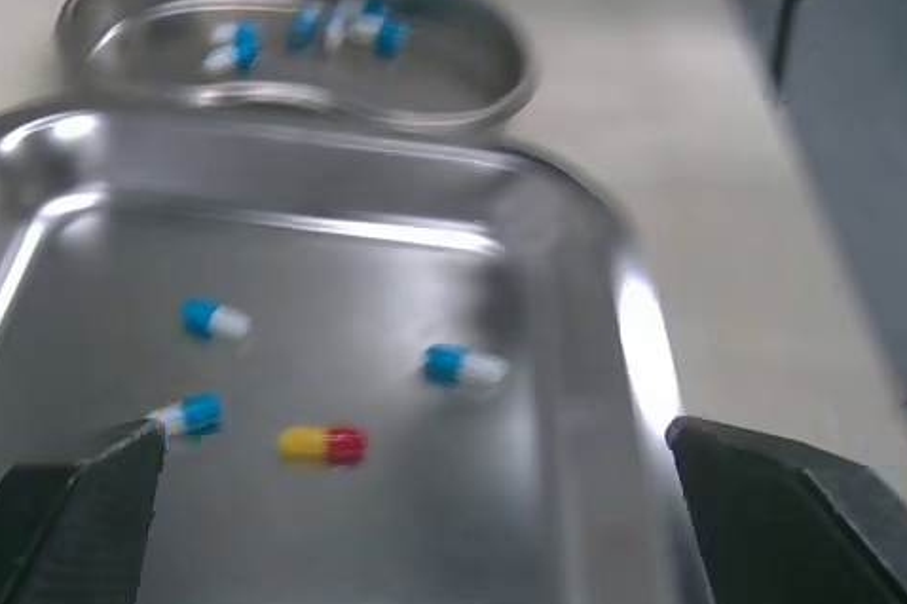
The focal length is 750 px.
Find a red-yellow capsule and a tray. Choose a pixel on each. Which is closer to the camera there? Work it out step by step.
Red-yellow capsule: pixel (338, 445), depth ≈ 19.5 cm
Tray: pixel (135, 27), depth ≈ 29.3 cm
Comparison: 19.5 < 29.3
Closer to the camera: red-yellow capsule
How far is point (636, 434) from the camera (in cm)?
18.2
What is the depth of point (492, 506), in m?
0.191
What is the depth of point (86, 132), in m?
0.240
